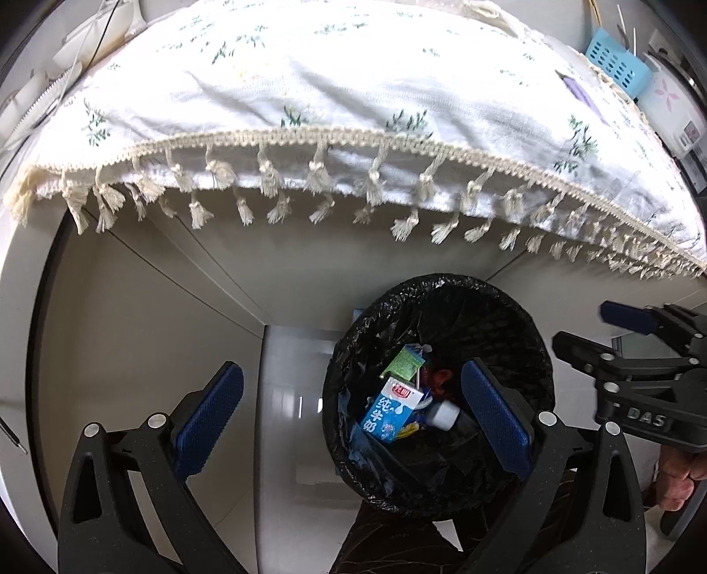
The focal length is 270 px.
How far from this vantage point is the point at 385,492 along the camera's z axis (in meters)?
0.225

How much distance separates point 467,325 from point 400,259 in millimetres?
142

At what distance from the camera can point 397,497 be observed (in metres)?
0.224

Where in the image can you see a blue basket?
(619, 62)

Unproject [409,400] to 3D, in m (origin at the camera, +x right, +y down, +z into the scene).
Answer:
(0.094, 0.178, 0.408)

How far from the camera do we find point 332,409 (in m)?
0.242

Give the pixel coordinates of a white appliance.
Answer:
(672, 102)

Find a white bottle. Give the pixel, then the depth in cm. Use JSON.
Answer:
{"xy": [444, 415], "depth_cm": 42.0}

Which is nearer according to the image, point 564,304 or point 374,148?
point 374,148

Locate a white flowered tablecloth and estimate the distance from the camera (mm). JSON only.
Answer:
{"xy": [354, 88], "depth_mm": 96}

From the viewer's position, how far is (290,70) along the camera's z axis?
0.090m

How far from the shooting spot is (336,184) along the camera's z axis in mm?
151

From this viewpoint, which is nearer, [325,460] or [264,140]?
[264,140]

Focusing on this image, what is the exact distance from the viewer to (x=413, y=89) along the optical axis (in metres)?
0.097

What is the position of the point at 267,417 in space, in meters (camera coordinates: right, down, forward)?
(-0.266, 0.403, 0.771)

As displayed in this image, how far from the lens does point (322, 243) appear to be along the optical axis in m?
0.292

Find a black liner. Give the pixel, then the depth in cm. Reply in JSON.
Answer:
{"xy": [522, 318], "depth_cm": 28.6}

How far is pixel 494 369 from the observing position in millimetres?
353

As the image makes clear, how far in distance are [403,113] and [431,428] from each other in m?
0.489

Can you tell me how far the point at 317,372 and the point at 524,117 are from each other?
83.2 centimetres

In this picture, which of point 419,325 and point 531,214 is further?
point 419,325

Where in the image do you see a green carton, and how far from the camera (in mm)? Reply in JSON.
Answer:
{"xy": [400, 362], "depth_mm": 448}

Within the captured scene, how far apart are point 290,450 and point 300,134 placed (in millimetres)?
876
